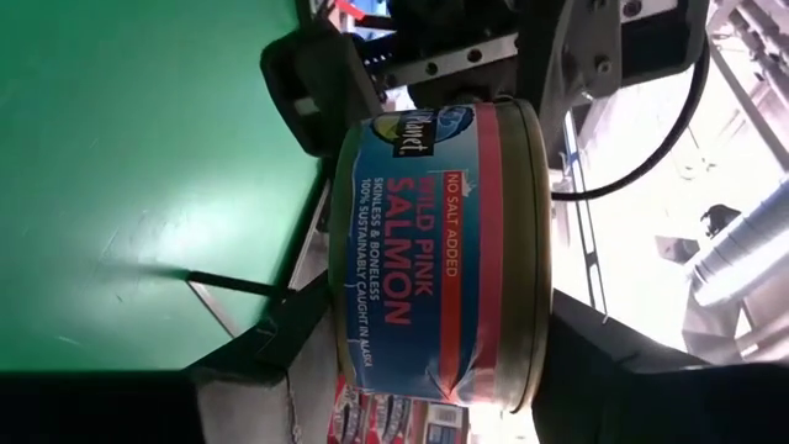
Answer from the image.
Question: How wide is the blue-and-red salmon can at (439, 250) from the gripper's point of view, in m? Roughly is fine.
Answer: 0.04

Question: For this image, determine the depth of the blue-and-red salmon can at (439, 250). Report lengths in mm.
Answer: 81

